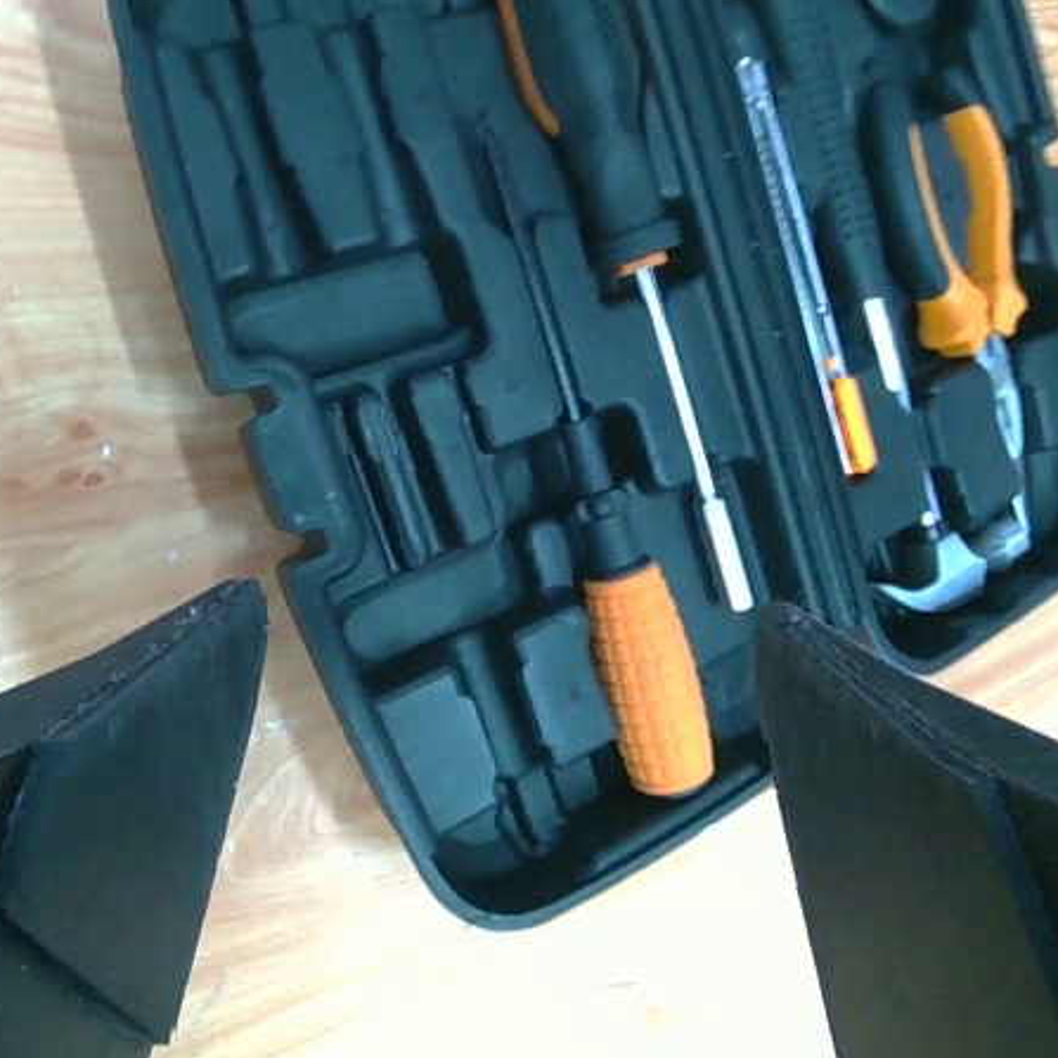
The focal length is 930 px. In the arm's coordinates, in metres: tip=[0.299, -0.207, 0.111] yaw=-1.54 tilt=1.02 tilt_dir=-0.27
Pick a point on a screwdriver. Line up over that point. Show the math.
Screwdriver: at (576, 60)
Spot straight below the gripper: (365, 599)
Gap right in the image ≈ 0.044 m
Gap up in the image ≈ 0.136 m
Image right, in the arm's axes = (cos(yaw), sin(yaw)) = (cos(-1.54), sin(-1.54)) = (0.031, -1.000)
Image up, in the arm's axes = (-sin(yaw), cos(yaw)) = (1.000, 0.031)
Move = gap right * image right + gap up * image up = 0.044 * (0.031, -1.000) + 0.136 * (1.000, 0.031) = (0.137, -0.040) m
New position = tip + move = (0.299, -0.207) + (0.137, -0.040) = (0.436, -0.247) m
Distance to move = sqrt(0.137^2 + (-0.040)^2) = 0.143 m
Already lined up (within 0.02 m)? 0.143 >= 0.02, so no
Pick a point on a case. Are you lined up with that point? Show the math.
Case: at (318, 72)
Spot straight below the gripper: (365, 599)
Gap right in the image ≈ -0.019 m
Gap up in the image ≈ 0.120 m
Image right, in the arm's axes = (cos(yaw), sin(yaw)) = (cos(-1.54), sin(-1.54)) = (0.031, -1.000)
Image up, in the arm's axes = (-sin(yaw), cos(yaw)) = (1.000, 0.031)
Move = gap right * image right + gap up * image up = -0.019 * (0.031, -1.000) + 0.120 * (1.000, 0.031) = (0.119, 0.023) m
New position = tip + move = (0.299, -0.207) + (0.119, 0.023) = (0.418, -0.184) m
Distance to move = sqrt(0.119^2 + 0.023^2) = 0.121 m
Lined up (within 0.02 m)? 0.121 >= 0.02, so no
